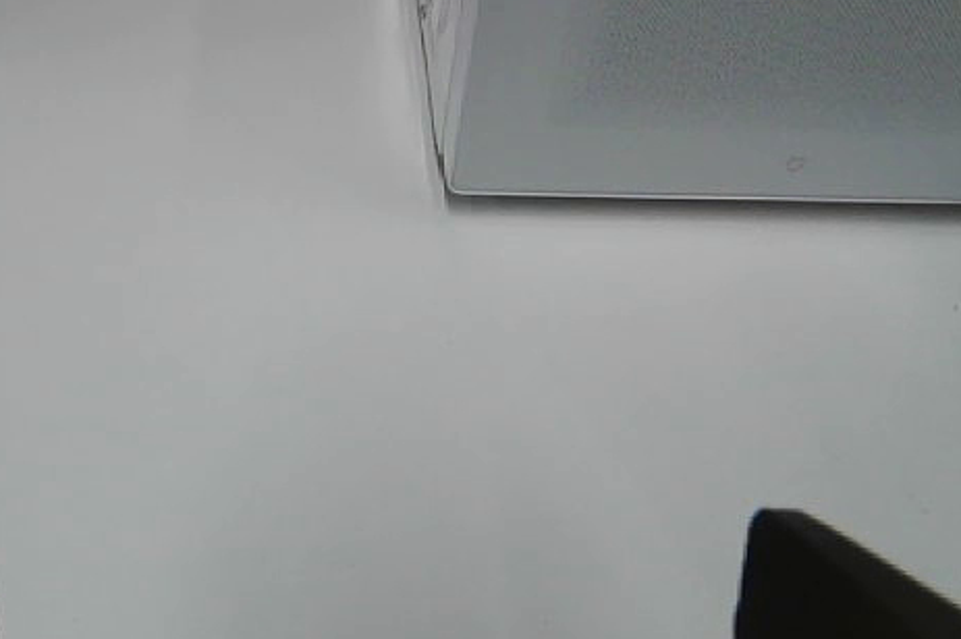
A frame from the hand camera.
Please tell me the depth of the white box microwave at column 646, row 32 as seen from the camera. [inches] Round it.
18 inches

How much left-right adjustment before the fingers are lined up with the white box microwave, in inches? Round it.
5 inches to the right

